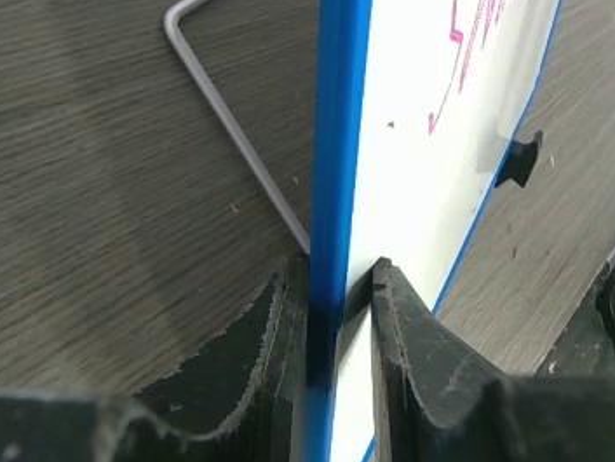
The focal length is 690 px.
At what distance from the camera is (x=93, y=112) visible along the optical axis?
0.21 m

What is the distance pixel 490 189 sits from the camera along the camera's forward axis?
33.2 cm

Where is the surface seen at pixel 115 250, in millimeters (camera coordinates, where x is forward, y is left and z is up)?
(213, 58, -6)

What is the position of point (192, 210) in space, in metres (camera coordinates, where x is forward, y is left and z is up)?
(0.236, 0.039, 0.007)

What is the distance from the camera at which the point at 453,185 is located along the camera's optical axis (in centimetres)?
21.5

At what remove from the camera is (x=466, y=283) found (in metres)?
0.36

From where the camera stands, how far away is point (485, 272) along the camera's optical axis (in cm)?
37.6

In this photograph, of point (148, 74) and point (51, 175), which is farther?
point (148, 74)

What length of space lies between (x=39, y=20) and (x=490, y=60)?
0.13m

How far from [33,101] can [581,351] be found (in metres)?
0.39

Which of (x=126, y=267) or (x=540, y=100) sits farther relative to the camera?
(x=540, y=100)

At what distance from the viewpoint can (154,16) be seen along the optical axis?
0.23 metres

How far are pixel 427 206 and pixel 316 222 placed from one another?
7.5 cm

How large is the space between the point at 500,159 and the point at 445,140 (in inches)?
6.47

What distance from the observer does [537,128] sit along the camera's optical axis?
0.45 meters

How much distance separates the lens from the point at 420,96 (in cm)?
13.4

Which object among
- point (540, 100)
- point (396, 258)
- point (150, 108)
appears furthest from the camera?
point (540, 100)

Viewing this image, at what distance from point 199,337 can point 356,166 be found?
0.14 meters

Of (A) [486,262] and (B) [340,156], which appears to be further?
(A) [486,262]

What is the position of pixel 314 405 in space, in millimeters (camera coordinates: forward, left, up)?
(140, -2, -35)

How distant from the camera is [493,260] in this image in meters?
0.38

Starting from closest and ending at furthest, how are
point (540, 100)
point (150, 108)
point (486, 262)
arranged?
point (150, 108) < point (486, 262) < point (540, 100)

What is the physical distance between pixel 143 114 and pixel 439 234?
10.4 centimetres
